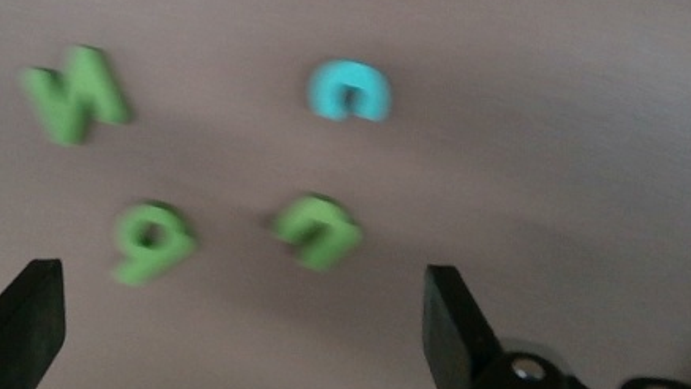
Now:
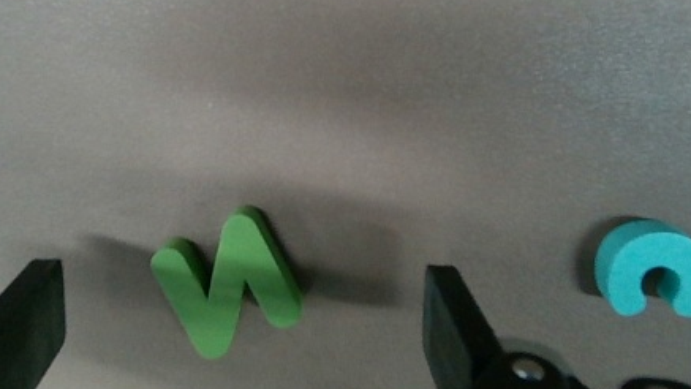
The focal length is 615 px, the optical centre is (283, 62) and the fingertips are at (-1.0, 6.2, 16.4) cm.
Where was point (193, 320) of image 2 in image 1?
[52, 118]
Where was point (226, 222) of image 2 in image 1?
[75, 51]
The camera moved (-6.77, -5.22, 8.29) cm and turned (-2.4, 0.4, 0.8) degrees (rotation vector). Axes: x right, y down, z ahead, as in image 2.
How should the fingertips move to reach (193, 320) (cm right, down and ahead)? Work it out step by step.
Match in image 1: (52, 118)
Lens distortion: small
With the camera's turn undone = (52, 118) rotated by (2.4, -0.4, -0.8) degrees = (48, 95)
Parallax in y = 95 − 320 = -225 px
Pixels from centre = 95 − 62 = 33 px
Depth = (focal length × move down − pixels from centre × move ahead) / parallax = (615 × (-5.22) − 33 × 8.29) / (-225) = (-3210.3 − 273.57) / (-225) = -3483.87 / (-225) = 15.5 cm
Right of the camera = (x − centre x) × depth / focal length = (193 − 283) × 15.5 / 615 = -2.3 cm
Down from the camera = (y − centre y) × depth / focal length = (320 − 62) × 15.5 / 615 = 6.5 cm
From the fingertips = (right, down, depth) − fingertips = (-2.3, 6.5, 15.5) − (-1.0, 6.2, 16.4) = (-1.3, 0.3, -0.9) cm
Between the fingers? yes
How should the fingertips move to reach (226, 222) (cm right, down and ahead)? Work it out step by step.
Match in image 1: (75, 51)
Lens distortion: small
With the camera's turn undone = (75, 51) rotated by (2.4, -0.4, -0.8) degrees = (70, 28)
Parallax in y = 28 − 222 = -194 px
Pixels from centre = 28 − 62 = -34 px
Depth = (focal length × move down − pixels from centre × move ahead) / parallax = (615 × (-5.22) − (-34) × 8.29) / (-194) = (-3210.3 − (-281.86)) / (-194) = -2928.44 / (-194) = 15.1 cm
Right of the camera = (x − centre x) × depth / focal length = (226 − 283) × 15.1 / 615 = -1.4 cm
Down from the camera = (y − centre y) × depth / focal length = (222 − 62) × 15.1 / 615 = 3.9 cm
From the fingertips = (right, down, depth) − fingertips = (-1.4, 3.9, 15.1) − (-1.0, 6.2, 16.4) = (-0.4, -2.3, -1.3) cm
Between the fingers? no
